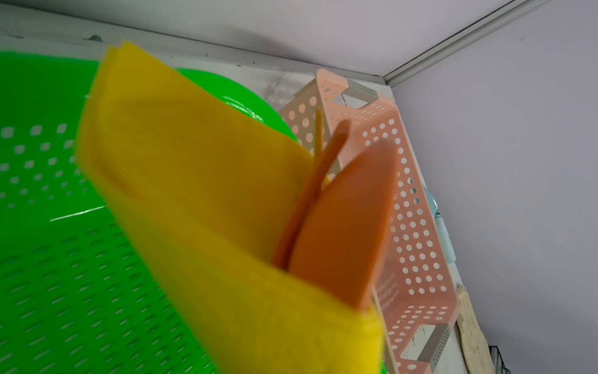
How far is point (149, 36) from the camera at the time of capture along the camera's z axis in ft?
0.84

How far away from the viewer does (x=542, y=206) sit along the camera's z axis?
0.60 meters

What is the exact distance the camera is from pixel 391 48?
1.790 ft

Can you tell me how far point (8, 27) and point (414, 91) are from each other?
738 millimetres

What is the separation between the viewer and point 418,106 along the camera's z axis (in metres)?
0.72

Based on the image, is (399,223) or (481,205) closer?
(399,223)

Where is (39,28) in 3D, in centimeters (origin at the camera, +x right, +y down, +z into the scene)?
(-17.0, -9.9, 19.5)

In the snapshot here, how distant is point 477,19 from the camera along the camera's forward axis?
22.24 inches

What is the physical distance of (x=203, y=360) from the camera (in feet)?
0.67

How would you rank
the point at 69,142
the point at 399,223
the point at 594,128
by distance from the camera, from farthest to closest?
the point at 594,128
the point at 399,223
the point at 69,142

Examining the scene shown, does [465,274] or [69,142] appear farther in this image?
[465,274]

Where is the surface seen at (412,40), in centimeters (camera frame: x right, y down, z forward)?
(23.7, -28.6, 55.0)

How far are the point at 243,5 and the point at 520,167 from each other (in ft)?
2.20

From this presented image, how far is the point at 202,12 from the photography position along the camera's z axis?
266 millimetres

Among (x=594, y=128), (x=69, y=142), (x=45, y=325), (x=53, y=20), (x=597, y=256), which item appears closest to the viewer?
(x=69, y=142)

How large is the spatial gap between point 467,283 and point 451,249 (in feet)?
0.69

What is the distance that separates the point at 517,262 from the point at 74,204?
837 mm

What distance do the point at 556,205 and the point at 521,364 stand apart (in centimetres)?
40.5

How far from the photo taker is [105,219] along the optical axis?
18.5 centimetres

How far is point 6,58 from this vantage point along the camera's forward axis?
0.09 meters

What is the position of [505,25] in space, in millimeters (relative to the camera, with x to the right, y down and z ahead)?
(456, -334, 565)

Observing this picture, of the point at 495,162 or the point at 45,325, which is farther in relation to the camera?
the point at 495,162

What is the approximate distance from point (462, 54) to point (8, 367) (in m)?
0.81
